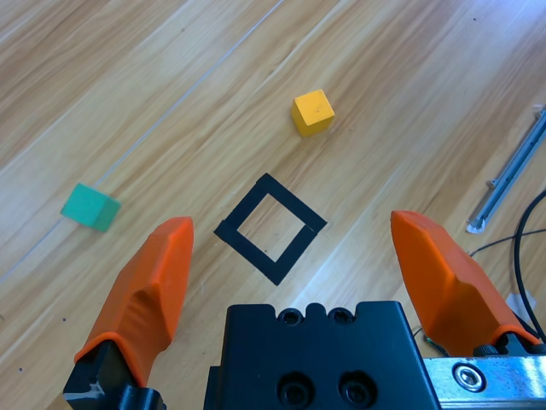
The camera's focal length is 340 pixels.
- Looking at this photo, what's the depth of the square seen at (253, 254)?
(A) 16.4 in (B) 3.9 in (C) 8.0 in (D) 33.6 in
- A
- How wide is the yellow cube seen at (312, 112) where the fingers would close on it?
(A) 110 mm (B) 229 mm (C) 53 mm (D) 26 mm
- C
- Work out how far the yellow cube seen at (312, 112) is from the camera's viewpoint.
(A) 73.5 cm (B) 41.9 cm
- B
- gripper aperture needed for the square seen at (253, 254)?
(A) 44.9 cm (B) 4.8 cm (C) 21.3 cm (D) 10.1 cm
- D
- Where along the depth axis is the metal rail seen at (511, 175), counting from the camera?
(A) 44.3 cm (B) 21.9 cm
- A
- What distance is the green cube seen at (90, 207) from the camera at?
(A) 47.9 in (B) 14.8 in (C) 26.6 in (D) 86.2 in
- B
